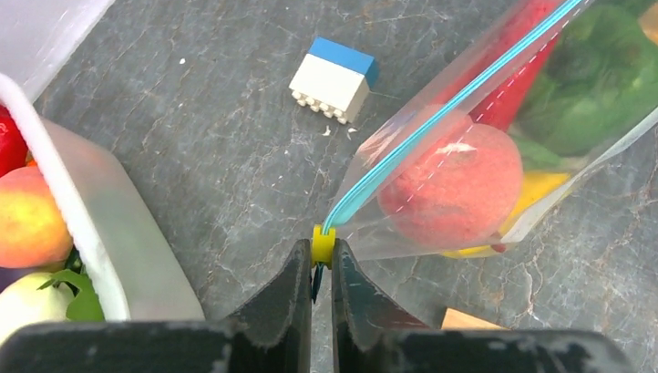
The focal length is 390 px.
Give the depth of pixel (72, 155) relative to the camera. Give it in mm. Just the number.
338
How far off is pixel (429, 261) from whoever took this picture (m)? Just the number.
0.346
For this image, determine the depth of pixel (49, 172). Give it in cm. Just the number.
28.3
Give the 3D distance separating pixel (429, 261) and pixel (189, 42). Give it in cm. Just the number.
36.5
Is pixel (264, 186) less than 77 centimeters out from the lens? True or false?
True
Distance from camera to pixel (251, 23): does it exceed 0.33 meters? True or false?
True
